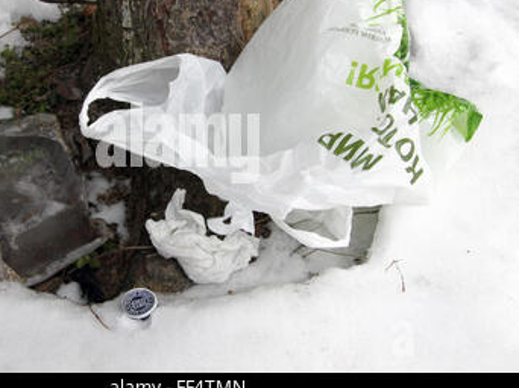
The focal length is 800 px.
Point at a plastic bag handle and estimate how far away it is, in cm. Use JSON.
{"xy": [319, 238], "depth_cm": 89.2}
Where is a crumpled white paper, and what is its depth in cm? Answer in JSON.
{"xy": [199, 244], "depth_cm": 96.4}
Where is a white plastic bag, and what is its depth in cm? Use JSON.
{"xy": [296, 111], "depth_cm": 89.6}
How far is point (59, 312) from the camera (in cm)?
94.2
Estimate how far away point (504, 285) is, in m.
0.927
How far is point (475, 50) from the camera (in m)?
1.140
